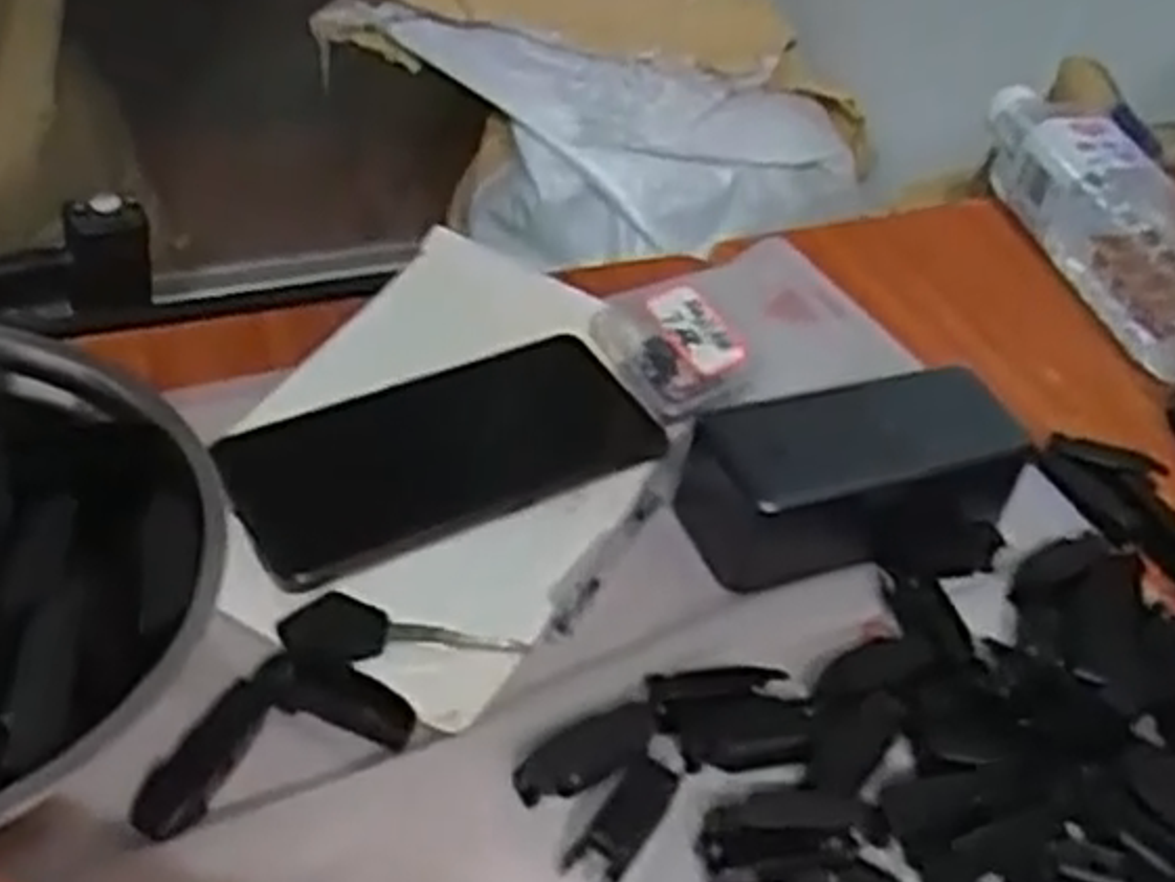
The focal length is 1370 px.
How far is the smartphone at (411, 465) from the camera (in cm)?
53.6
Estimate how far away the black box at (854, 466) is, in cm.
52.9
